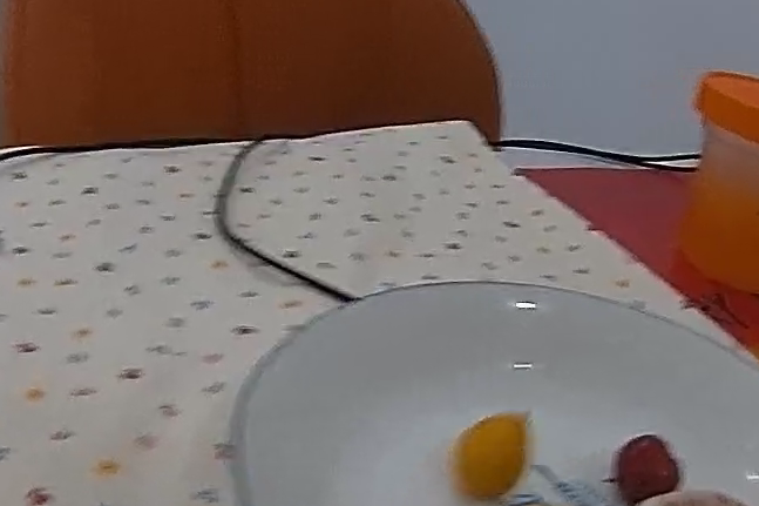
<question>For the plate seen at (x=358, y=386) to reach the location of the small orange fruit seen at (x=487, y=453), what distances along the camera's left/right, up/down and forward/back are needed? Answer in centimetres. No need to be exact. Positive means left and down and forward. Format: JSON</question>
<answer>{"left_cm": -4, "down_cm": 2, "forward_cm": -2}</answer>
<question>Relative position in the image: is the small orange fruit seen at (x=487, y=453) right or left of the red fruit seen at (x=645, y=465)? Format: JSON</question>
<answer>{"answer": "left"}</answer>
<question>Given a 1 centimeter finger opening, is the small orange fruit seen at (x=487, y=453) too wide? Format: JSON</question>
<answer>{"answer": true}</answer>
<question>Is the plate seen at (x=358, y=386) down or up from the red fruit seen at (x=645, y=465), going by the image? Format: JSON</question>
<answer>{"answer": "up"}</answer>
